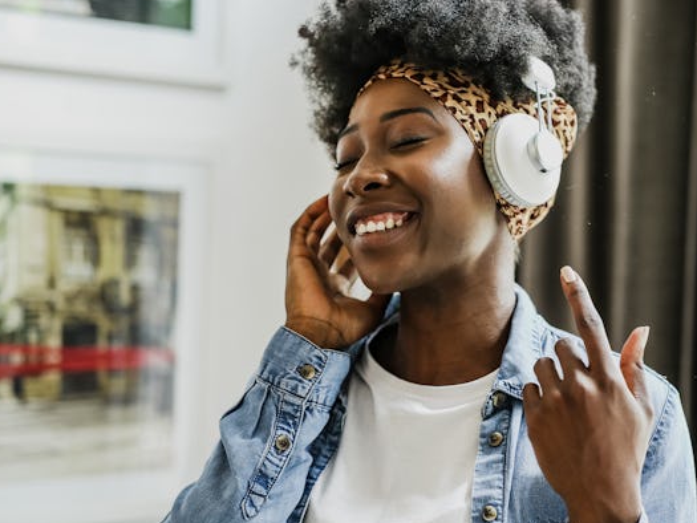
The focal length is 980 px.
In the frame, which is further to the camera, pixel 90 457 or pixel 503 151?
pixel 90 457

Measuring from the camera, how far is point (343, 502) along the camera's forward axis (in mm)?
1025

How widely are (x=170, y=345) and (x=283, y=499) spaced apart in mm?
743

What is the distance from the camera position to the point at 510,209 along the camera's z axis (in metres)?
1.03

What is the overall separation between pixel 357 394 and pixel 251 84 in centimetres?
85

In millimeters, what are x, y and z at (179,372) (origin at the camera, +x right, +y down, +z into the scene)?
(-297, 196, 1739)

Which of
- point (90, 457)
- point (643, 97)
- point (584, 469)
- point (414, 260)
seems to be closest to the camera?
point (584, 469)

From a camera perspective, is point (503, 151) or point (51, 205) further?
point (51, 205)

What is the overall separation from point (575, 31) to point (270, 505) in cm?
63

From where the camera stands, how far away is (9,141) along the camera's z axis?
1.59 m

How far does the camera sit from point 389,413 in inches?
41.2

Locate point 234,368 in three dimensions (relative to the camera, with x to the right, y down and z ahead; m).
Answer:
(-0.21, 0.20, 1.80)

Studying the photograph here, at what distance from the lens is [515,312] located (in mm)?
1070

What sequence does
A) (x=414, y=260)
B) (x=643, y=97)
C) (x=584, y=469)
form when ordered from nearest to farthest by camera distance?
(x=584, y=469) → (x=414, y=260) → (x=643, y=97)

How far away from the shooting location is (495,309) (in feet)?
3.49

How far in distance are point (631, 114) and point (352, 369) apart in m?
0.59

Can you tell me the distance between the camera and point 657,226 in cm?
137

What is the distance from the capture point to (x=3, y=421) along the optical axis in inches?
62.8

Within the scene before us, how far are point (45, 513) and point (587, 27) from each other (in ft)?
3.79

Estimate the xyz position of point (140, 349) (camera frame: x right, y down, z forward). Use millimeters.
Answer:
(-359, 153, 1706)

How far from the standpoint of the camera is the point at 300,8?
6.04 feet

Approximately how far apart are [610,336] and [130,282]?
0.81 metres

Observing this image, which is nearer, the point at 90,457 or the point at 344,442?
the point at 344,442
